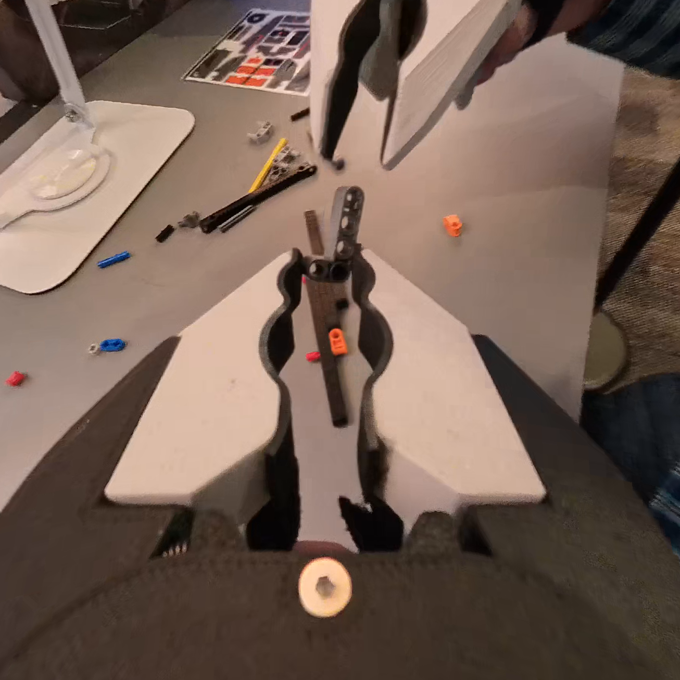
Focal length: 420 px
**Question:** Under 76 cm from the camera, the spot at (x=269, y=115)? Reply YES or NO.
**Answer:** YES.

**Question:** hey which is further back, the spot at (x=293, y=148) or the spot at (x=412, y=416)
**Answer:** The spot at (x=293, y=148).

**Question:** Identify whichever of the spot at (x=606, y=410) and the spot at (x=666, y=661) lies farther from the camera.
**Answer:** The spot at (x=606, y=410).

**Question:** Estimate the real-world distance between the spot at (x=269, y=115) and the spot at (x=412, y=416).
**Answer:** 37.8 cm.

